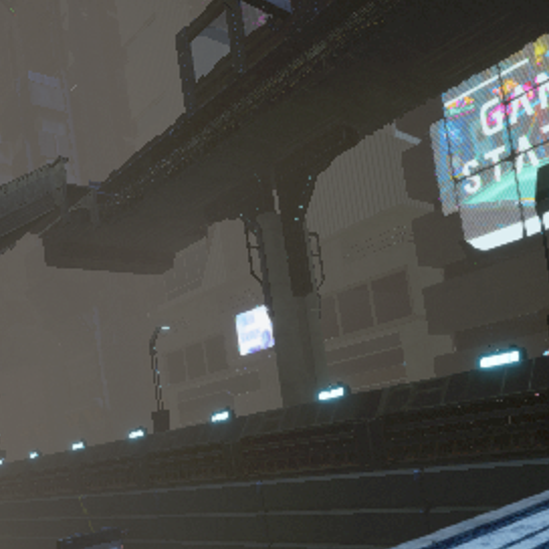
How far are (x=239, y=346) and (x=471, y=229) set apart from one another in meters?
21.3

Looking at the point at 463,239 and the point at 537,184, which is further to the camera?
the point at 463,239

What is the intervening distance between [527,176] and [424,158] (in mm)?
5056

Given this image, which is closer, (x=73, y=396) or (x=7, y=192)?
(x=7, y=192)

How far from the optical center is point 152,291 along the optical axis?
190 feet

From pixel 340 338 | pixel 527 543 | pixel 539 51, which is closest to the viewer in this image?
pixel 527 543

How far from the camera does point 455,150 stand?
27085 millimetres

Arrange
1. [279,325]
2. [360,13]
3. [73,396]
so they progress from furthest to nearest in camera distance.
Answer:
[73,396] → [279,325] → [360,13]

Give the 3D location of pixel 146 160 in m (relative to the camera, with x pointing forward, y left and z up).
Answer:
(25.34, 4.64, 3.85)

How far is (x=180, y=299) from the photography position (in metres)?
49.5

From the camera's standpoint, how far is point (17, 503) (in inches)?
1292

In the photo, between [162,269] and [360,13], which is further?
[162,269]

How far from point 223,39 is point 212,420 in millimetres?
13954

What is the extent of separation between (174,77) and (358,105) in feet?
106

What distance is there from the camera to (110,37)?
65.2 m

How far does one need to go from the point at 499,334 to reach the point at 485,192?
5.68 m

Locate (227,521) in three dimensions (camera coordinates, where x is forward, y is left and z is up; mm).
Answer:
(19890, 1549, -8082)

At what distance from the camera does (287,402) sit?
22417 millimetres

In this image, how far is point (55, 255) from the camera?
30.5 meters

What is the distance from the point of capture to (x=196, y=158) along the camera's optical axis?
78.3 ft

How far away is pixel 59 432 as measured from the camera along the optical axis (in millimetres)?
63999

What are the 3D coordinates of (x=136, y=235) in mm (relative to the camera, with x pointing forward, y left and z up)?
(30488, 6176, 1429)

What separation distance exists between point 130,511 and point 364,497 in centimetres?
1230
